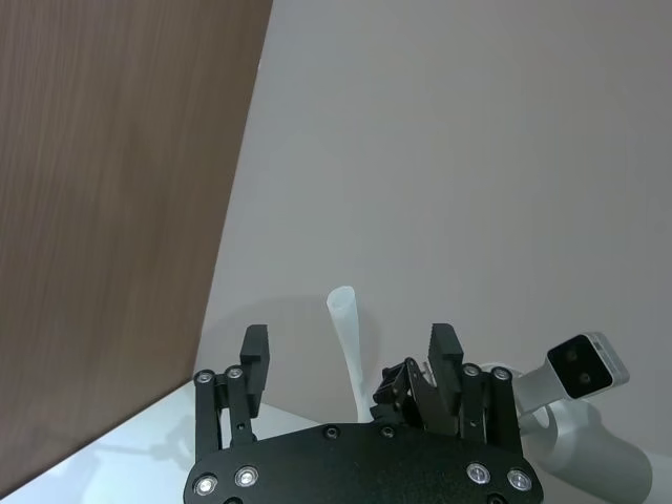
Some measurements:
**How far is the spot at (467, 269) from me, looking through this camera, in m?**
It's roughly 0.695 m from the lens.

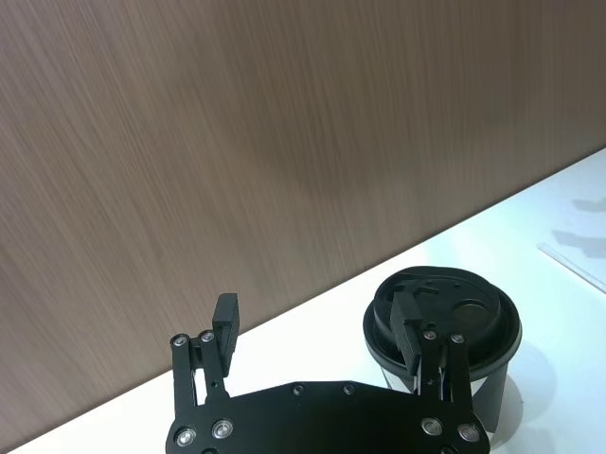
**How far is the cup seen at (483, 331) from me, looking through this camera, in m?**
It's roughly 0.192 m from the lens.

